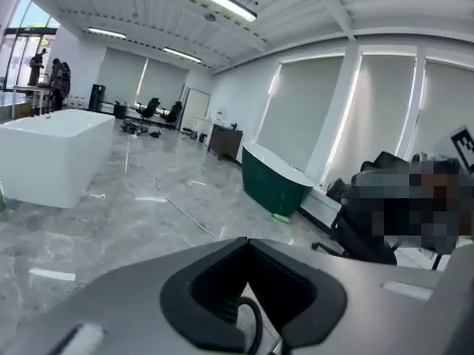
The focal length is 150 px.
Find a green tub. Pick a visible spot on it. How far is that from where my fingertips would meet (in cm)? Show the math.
Where the fingertips would meet: at (256, 234), depth ≈ 11.0 cm
Green tub: at (279, 176), depth ≈ 174.3 cm
Ahead = object depth - fingertip depth = 174.3 - 11.0 = 163.3 cm
Right of the fingertips ≈ 37.2 cm
Down from the fingertips ≈ 8.8 cm
Straight-line distance = √(ahead² + right² + down²) = √(163.3² + 37.2² + 8.8²) = 167.7 cm
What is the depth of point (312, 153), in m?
2.175
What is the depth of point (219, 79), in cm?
535.4
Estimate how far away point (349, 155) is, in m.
1.862
